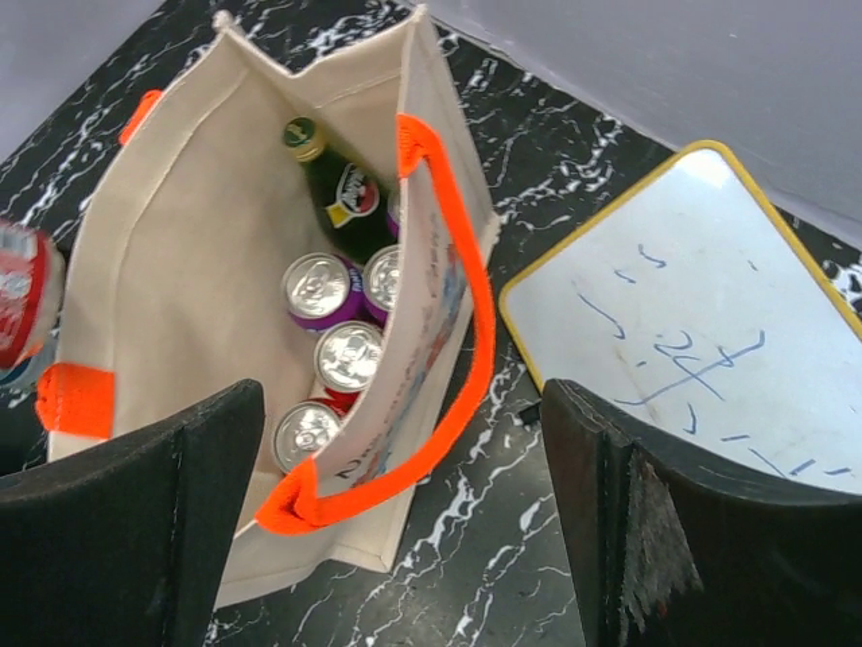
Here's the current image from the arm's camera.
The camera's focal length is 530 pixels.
the bottle @ [352, 201] offset from the fingertips along pointing direction: 10.3 in.
the bag @ [198, 219] offset from the fingertips along pointing direction: 8.3 in.
left/right shift for the orange strap @ [291, 511]: Left by 2.2 in.
the bottle @ [352, 201] horizontal offset from tool tip: Left by 2.0 in.
left or right from the gripper to the bag @ [198, 219]: Left.
the orange strap @ [291, 511] depth (from camera): 9.3 in.
